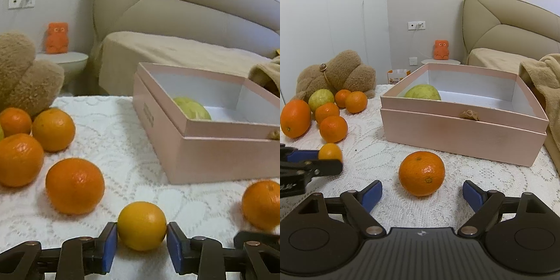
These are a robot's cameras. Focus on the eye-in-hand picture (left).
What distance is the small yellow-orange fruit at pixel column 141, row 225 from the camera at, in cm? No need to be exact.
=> I'd estimate 13 cm.
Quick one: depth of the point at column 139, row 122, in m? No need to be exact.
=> Looks like 0.33 m.
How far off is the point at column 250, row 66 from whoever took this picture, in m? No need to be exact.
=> Somewhere near 0.86 m.
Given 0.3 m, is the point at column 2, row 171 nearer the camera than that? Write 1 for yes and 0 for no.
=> 1
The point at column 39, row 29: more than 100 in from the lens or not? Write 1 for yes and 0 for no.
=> 0
